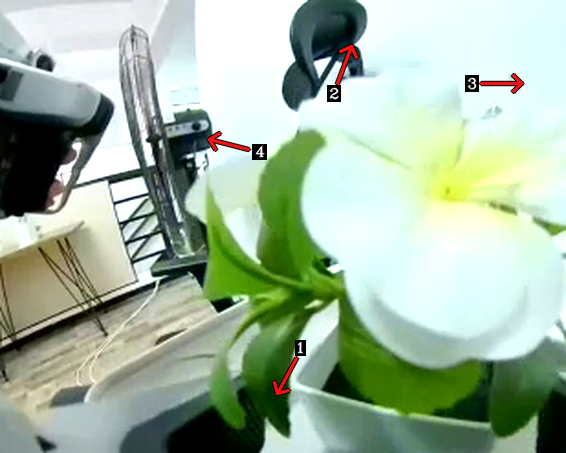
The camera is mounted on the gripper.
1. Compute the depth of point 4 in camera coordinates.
That's 1.036 m.
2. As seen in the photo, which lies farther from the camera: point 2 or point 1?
Point 2 is deeper.
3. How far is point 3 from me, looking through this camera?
0.306 m.
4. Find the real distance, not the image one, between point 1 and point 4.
Around 1.067 m, point to point.
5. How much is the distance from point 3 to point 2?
Estimated: 0.322 m.
